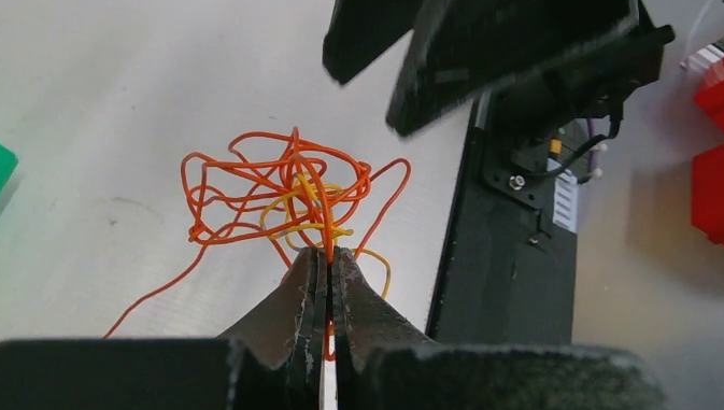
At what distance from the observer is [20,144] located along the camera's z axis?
0.280 m

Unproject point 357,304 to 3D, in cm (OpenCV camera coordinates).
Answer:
(-0.1, 2.0, 9.5)

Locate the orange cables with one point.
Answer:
(270, 189)

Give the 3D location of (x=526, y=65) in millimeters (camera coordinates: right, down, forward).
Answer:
(54, -46, 156)

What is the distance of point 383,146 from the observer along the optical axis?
40.2cm

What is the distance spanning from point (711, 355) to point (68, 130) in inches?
24.79

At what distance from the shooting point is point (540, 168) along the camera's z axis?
0.466 meters

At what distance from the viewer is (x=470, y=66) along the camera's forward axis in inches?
5.91

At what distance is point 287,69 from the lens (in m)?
0.386

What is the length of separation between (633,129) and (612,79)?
0.233m

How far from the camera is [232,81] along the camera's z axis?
0.361m

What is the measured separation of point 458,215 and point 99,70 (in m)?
0.309

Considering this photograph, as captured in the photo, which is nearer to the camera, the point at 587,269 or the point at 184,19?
the point at 184,19

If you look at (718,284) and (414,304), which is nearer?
(414,304)

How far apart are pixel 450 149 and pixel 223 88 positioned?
21.0 cm

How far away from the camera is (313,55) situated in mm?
403

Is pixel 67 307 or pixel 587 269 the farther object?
pixel 587 269

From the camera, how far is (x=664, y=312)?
488 mm
